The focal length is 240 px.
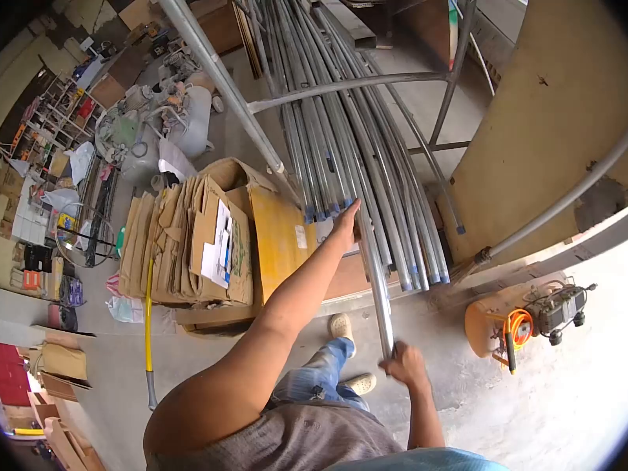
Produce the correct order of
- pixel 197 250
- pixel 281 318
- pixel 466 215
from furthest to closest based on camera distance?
pixel 466 215 → pixel 197 250 → pixel 281 318

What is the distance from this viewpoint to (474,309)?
3.178 ft

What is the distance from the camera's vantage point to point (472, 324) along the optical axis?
94.2cm

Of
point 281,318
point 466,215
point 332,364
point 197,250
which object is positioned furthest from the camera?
point 466,215

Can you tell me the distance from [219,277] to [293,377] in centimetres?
37.2

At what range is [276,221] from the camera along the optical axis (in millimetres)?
949

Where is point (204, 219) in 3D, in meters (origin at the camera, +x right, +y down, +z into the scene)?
(-0.283, -0.042, 0.576)

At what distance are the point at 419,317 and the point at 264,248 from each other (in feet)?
3.348

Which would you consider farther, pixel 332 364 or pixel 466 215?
pixel 466 215

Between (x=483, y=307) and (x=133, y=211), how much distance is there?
152.1cm

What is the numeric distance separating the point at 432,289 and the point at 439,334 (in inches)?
11.30

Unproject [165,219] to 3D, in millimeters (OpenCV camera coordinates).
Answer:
(-431, -45, 603)

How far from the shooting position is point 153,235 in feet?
2.002

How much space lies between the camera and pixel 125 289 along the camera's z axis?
57.9cm

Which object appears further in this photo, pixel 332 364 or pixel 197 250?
pixel 332 364

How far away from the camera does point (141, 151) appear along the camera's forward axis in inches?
53.66

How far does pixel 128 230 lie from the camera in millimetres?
639

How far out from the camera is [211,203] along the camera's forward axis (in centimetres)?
62.7

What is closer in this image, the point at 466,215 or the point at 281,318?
the point at 281,318

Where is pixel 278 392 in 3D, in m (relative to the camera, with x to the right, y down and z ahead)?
(-0.100, 0.441, 0.571)

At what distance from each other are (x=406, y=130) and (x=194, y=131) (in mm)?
1434

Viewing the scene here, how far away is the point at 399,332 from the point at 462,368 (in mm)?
493

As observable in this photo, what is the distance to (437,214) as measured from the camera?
3.853 feet
